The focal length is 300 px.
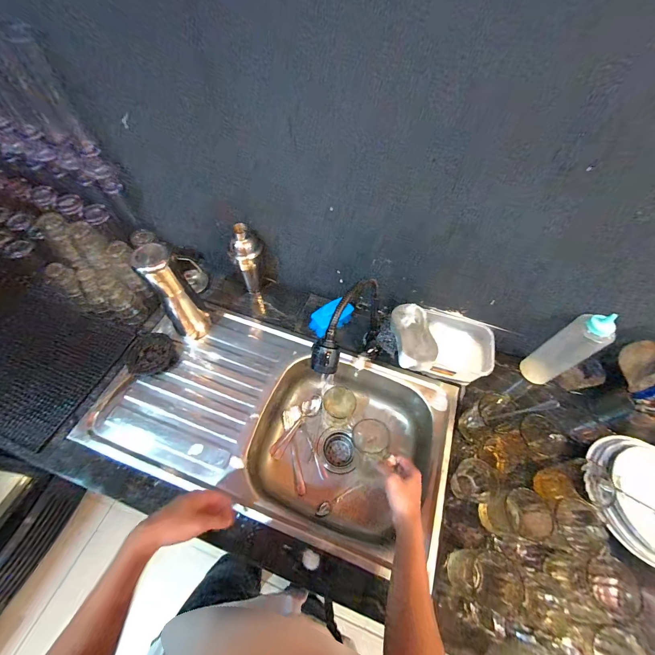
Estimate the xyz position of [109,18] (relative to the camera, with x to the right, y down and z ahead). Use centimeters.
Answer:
(-40.5, -57.5, 56.7)

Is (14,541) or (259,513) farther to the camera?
(14,541)

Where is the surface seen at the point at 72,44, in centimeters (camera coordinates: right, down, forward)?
(-46.2, -51.4, 55.3)

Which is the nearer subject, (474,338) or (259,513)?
(259,513)

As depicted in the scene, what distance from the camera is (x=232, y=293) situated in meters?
0.84

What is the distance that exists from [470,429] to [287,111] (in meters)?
0.76

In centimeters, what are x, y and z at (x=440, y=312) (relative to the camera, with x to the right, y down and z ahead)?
(27.8, -3.6, 75.2)

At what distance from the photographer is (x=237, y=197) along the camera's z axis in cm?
76.6

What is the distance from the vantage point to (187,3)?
0.57m

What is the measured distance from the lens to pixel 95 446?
60.9 cm

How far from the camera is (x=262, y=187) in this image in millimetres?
729

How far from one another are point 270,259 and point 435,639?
2.540ft

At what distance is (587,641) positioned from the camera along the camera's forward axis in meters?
0.44

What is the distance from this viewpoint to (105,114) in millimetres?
639

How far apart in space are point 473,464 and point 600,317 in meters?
0.37

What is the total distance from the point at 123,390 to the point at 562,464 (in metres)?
0.90

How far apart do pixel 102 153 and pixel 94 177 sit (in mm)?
63

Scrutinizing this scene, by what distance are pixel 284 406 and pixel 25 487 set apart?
0.98 metres

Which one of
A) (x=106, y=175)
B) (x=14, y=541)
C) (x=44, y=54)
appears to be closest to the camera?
(x=44, y=54)

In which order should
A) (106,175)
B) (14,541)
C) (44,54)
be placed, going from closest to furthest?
1. (44,54)
2. (106,175)
3. (14,541)

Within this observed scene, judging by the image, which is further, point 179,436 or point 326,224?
point 326,224

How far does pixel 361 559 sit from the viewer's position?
0.56 meters

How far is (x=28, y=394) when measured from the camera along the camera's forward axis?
2.909ft
